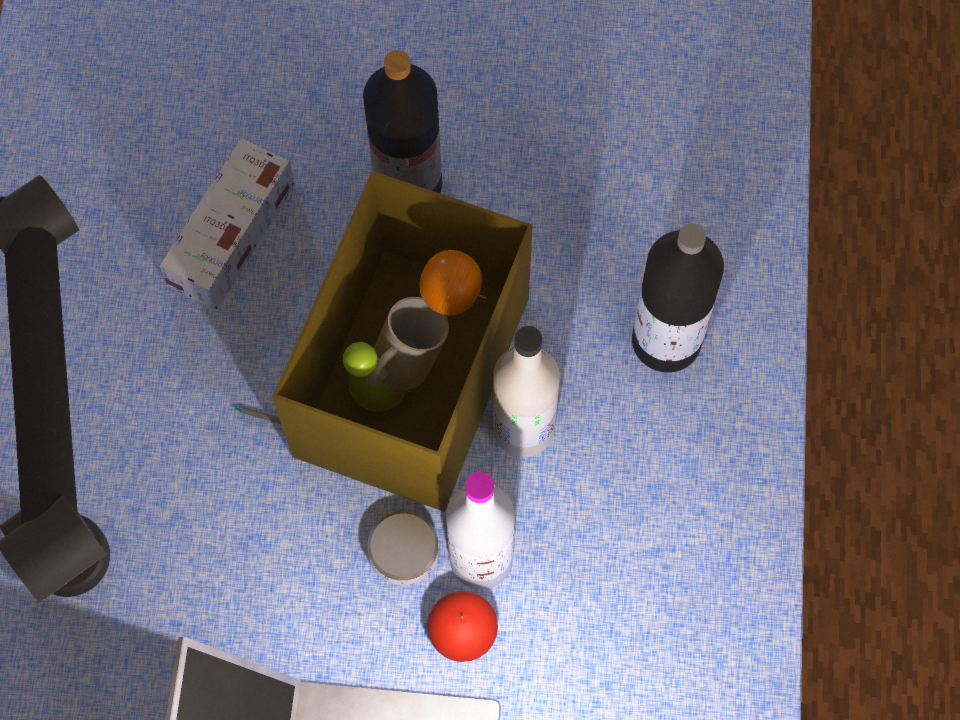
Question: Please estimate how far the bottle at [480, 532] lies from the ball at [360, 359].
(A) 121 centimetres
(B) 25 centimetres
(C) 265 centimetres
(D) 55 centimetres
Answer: B

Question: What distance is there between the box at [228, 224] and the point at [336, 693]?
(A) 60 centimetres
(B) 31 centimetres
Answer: A

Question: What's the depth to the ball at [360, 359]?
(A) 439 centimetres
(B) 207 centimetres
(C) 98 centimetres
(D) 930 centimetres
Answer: B

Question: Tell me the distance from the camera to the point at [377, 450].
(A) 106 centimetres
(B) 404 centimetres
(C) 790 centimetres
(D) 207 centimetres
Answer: D

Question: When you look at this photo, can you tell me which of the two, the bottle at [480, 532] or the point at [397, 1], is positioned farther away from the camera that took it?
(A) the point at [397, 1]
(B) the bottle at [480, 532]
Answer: A

